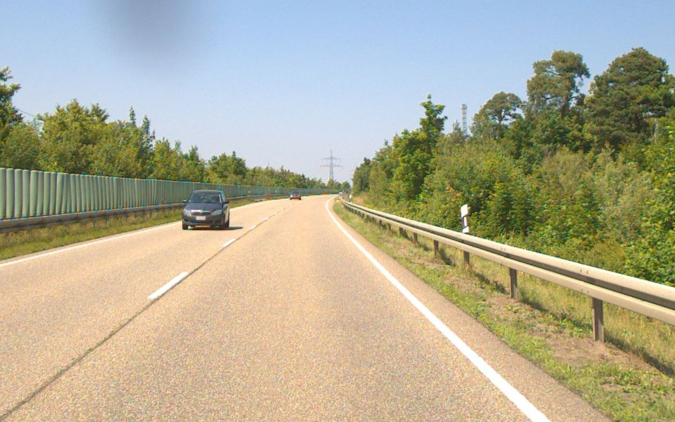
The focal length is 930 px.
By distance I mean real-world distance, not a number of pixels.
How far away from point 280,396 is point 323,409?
478mm

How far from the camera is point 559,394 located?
24.1 feet

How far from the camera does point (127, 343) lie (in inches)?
365

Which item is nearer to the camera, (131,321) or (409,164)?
(131,321)

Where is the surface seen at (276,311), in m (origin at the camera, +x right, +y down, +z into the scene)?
(-0.78, 1.22, 11.84)

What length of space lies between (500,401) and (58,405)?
3238 mm

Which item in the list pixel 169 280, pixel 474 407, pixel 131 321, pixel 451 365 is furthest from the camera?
pixel 169 280

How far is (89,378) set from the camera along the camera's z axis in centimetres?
750

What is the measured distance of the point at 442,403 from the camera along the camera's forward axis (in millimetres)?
6845

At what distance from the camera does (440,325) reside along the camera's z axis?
10870 millimetres

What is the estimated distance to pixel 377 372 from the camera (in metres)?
7.91

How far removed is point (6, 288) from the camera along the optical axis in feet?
46.5

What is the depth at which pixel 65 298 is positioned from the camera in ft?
42.7

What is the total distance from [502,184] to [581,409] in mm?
29974

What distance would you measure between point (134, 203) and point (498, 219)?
1631 cm

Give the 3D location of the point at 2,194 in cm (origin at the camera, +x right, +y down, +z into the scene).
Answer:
(-842, -40, 2313)

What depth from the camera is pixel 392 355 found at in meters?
8.92

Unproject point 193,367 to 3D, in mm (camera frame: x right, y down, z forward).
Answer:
(-1249, 1294, 8066)

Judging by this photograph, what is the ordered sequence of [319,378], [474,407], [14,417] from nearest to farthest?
[14,417] → [474,407] → [319,378]

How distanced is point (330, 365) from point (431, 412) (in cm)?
177

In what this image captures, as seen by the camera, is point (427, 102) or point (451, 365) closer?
point (451, 365)

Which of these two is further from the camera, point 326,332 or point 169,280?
point 169,280

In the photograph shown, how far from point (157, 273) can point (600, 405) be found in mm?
11249
